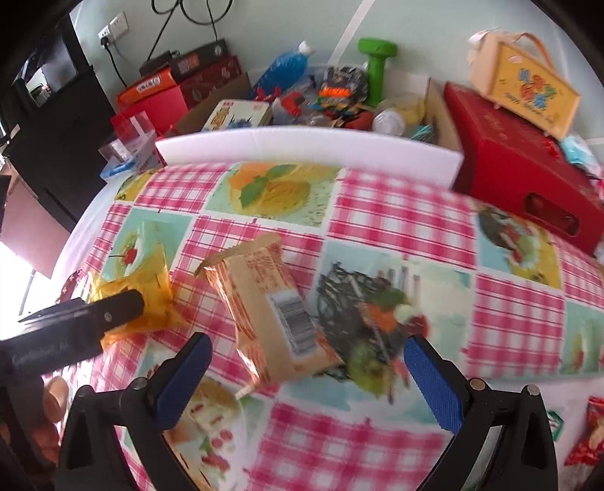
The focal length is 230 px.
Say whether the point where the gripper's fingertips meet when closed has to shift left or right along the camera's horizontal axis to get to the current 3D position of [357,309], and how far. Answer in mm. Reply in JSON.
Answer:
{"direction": "right", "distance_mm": 34}

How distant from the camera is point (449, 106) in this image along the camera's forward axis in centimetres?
27.3

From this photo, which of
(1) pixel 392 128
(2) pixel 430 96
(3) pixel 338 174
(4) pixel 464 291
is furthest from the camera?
(2) pixel 430 96

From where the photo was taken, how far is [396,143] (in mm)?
184

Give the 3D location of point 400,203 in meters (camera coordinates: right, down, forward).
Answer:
(0.078, -0.053, 0.178)

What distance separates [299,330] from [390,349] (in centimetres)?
6.6

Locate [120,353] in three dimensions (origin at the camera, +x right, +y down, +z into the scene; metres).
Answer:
(-0.175, 0.082, 0.155)

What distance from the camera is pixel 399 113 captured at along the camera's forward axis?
23.5 centimetres

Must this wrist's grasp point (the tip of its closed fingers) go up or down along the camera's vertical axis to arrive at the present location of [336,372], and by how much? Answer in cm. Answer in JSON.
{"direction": "down", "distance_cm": 3.2}

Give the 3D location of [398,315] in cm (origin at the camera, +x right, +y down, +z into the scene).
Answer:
(6.3, 3.3, 14.7)

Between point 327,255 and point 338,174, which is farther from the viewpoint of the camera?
point 338,174

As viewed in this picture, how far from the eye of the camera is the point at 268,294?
124 millimetres

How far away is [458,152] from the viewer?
6.81 inches

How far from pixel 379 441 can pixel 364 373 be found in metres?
0.050

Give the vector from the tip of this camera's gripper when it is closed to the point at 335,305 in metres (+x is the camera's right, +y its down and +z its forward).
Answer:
(0.019, -0.010, 0.027)

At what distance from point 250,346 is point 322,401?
0.063 metres

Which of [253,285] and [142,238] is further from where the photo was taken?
[142,238]

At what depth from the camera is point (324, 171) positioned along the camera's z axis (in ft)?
0.682

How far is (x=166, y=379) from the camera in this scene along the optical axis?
6.7 cm

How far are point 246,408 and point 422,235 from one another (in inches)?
7.08

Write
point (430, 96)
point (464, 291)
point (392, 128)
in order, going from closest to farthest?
1. point (464, 291)
2. point (392, 128)
3. point (430, 96)

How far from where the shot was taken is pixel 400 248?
6.41 inches

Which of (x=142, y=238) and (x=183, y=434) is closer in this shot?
(x=183, y=434)

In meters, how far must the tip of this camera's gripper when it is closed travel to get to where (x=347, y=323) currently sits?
0.034

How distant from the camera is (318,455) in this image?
0.113m

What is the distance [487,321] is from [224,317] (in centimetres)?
19.9

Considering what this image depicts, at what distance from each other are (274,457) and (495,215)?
0.882ft
